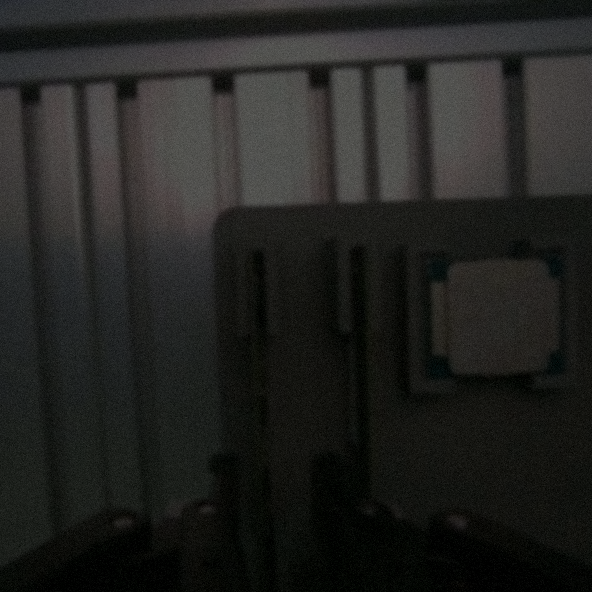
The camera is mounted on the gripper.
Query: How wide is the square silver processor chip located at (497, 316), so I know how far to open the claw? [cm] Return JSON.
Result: {"estimate_cm": 3.9}
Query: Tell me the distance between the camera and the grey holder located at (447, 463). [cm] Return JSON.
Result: {"estimate_cm": 19.9}
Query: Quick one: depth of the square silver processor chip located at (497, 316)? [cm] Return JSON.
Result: {"estimate_cm": 18.4}
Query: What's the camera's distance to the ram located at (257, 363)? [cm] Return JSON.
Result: {"estimate_cm": 18.1}
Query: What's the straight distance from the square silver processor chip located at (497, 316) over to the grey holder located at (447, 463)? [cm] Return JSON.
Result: {"estimate_cm": 6.3}
